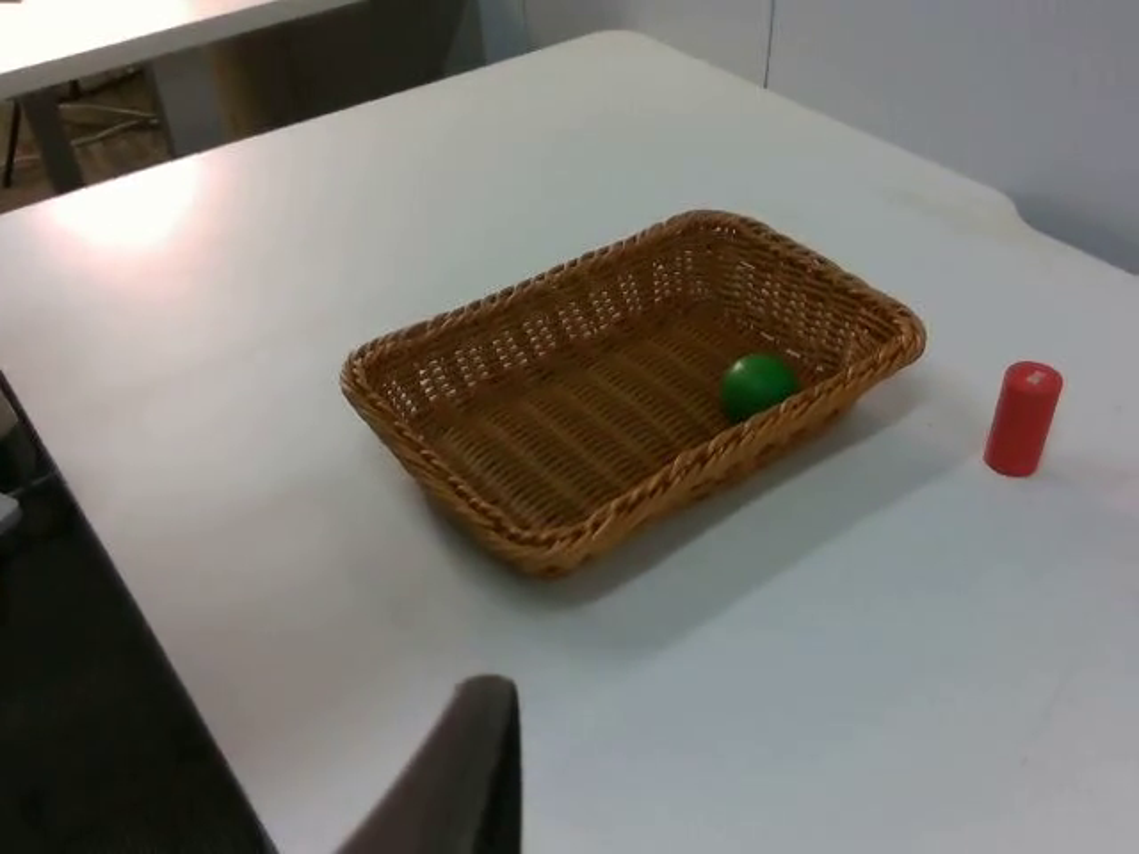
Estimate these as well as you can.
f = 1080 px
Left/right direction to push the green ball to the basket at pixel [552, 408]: left.
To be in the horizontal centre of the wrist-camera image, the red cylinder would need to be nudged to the left.
